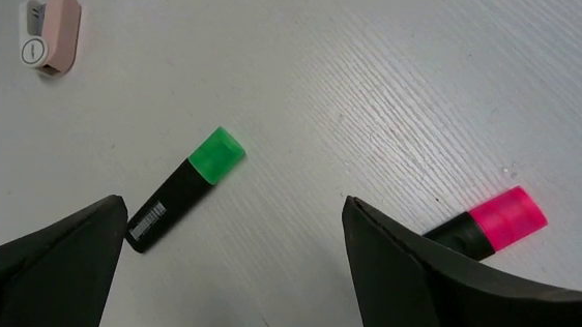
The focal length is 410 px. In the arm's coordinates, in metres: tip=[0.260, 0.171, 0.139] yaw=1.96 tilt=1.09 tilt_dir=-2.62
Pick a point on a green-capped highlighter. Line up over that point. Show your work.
Green-capped highlighter: pixel (185, 188)
Spot straight below the gripper: (288, 220)
Error right in the image ~ -0.069 m
Error up in the image ~ 0.021 m
Image right, in the arm's axes = (cos(yaw), sin(yaw)) = (cos(1.96), sin(1.96)) = (-0.379, 0.925)
Image up, in the arm's axes = (-sin(yaw), cos(yaw)) = (-0.925, -0.379)
Move = error right * image right + error up * image up = -0.069 * (-0.379, 0.925) + 0.021 * (-0.925, -0.379) = (0.007, -0.072) m
Goal = tip + move = (0.260, 0.171) + (0.007, -0.072) = (0.267, 0.099) m
Length of the move = sqrt(0.007**2 + (-0.072)**2) = 0.072 m
Lined up to begin with (within 0.02 m)? 0.072 >= 0.02, so no
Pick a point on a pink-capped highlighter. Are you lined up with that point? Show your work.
Pink-capped highlighter: pixel (489, 223)
Spot straight below the gripper: (288, 220)
Error right in the image ~ 0.115 m
Error up in the image ~ -0.003 m
Image right, in the arm's axes = (cos(yaw), sin(yaw)) = (cos(1.96), sin(1.96)) = (-0.379, 0.925)
Image up, in the arm's axes = (-sin(yaw), cos(yaw)) = (-0.925, -0.379)
Move = error right * image right + error up * image up = 0.115 * (-0.379, 0.925) + (-0.003) * (-0.925, -0.379) = (-0.041, 0.108) m
Goal = tip + move = (0.260, 0.171) + (-0.041, 0.108) = (0.219, 0.279) m
Length of the move = sqrt((-0.041)**2 + 0.108**2) = 0.116 m
Lined up (within 0.02 m)? 0.116 >= 0.02, so no
